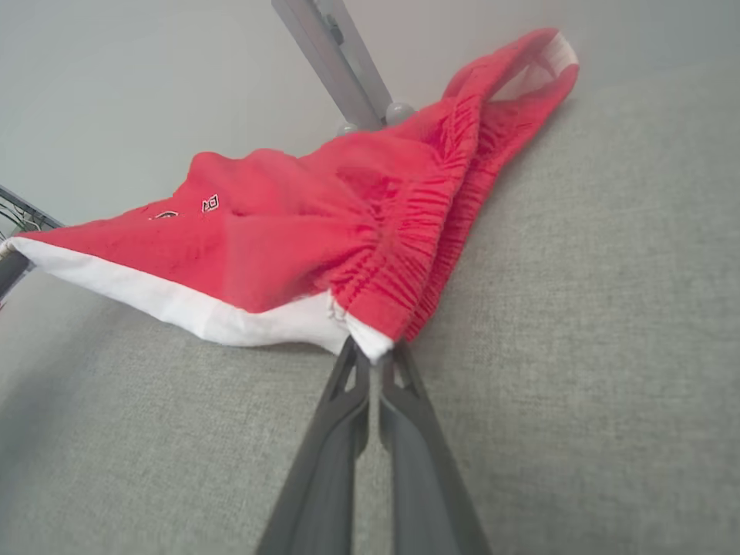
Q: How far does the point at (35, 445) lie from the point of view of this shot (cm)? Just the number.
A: 24.3
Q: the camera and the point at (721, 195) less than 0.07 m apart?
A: no
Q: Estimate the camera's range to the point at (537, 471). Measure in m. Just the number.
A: 0.119
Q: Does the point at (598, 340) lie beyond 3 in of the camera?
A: yes
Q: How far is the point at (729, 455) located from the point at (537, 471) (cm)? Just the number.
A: 5.1
